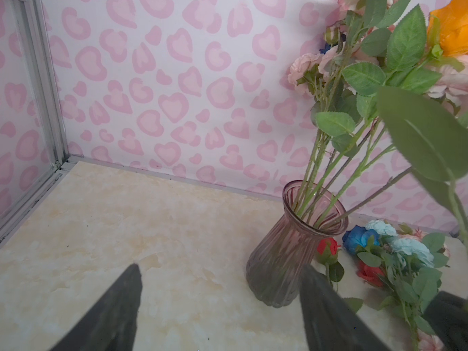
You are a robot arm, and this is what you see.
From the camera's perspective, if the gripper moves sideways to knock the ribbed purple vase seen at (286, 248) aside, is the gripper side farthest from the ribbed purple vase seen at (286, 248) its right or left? Left.
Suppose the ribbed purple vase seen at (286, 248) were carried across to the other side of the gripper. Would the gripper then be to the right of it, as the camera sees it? Yes.
